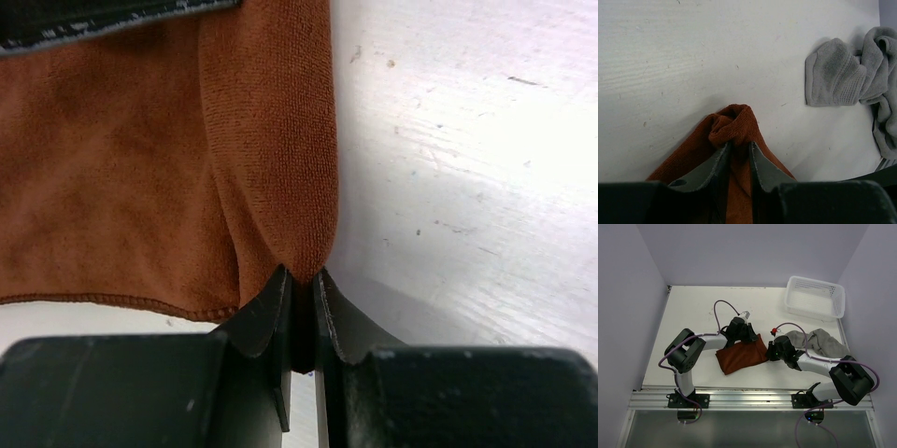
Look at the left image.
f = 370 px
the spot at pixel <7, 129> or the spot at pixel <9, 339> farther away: spot at pixel <9, 339>
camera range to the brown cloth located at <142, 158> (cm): 17.8
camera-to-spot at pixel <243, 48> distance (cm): 13.7
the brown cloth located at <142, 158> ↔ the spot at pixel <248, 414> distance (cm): 16.0
